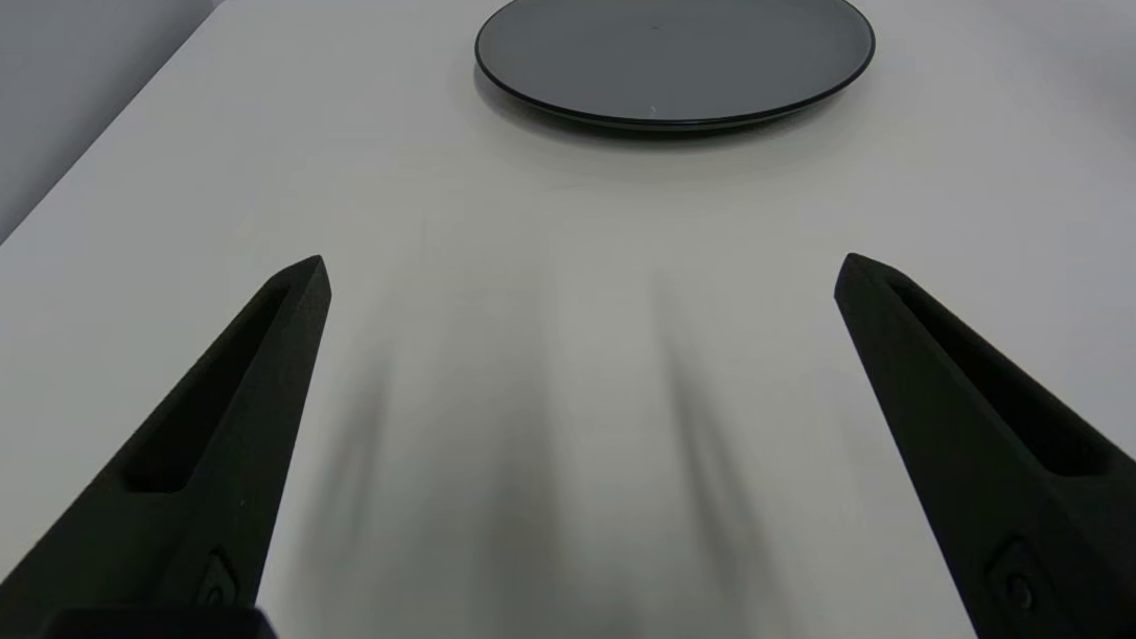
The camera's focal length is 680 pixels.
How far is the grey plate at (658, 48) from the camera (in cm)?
37.6
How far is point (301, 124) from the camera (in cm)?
38.9
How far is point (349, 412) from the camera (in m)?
0.231
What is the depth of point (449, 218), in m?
0.310
